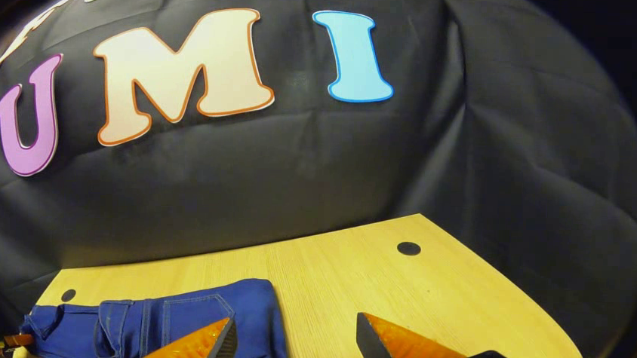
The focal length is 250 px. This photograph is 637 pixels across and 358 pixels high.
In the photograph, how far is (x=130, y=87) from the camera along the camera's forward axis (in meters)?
0.343

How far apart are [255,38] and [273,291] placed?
562 millimetres

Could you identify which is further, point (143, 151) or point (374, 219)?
point (374, 219)

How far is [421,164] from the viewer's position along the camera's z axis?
663mm

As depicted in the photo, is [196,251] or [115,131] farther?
[196,251]

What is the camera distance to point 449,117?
0.640m

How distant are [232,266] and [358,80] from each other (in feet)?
1.812

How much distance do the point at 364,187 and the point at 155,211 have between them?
513mm

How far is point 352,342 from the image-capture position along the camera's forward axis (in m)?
0.264

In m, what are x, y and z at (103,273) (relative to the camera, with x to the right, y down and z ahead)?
(-0.556, 0.250, 0.388)

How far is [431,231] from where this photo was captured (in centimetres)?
57.2

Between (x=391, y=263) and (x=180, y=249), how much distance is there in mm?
492

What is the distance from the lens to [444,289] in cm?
35.4

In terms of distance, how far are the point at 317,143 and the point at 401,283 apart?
373 mm

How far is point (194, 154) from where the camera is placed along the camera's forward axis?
44.8 cm

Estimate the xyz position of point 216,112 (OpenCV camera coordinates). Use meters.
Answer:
(-0.195, -0.157, 0.437)

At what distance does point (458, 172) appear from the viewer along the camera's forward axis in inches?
26.93

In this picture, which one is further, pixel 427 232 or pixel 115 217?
pixel 427 232

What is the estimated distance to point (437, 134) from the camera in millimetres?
647

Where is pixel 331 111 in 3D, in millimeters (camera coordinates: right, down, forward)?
(32, -174, 526)

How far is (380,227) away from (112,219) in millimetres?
676
